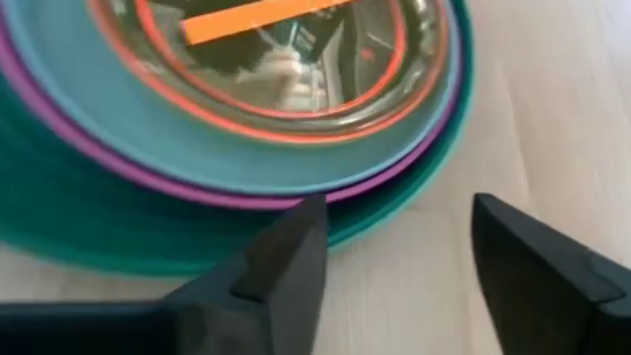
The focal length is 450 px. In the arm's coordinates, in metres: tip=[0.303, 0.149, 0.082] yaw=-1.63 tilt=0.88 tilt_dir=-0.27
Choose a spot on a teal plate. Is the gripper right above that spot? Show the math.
Teal plate: pixel (10, 180)
Where the gripper would land: (334, 291)
Gap right in the image ≈ -0.113 m
Gap up in the image ≈ 0.020 m
Image right, in the arm's axes = (cos(yaw), sin(yaw)) = (cos(-1.63), sin(-1.63)) = (-0.059, -0.998)
Image up, in the arm's axes = (-sin(yaw), cos(yaw)) = (0.998, -0.059)
Move = gap right × image right + gap up × image up = -0.113 × (-0.059, -0.998) + 0.020 × (0.998, -0.059) = (0.027, 0.112) m
New position = tip + move = (0.303, 0.149) + (0.027, 0.112) = (0.330, 0.261) m
Distance to move = √(0.027² + 0.112²) = 0.115 m
Lined up (within 0.02 m)? 0.115 ≥ 0.02, so no
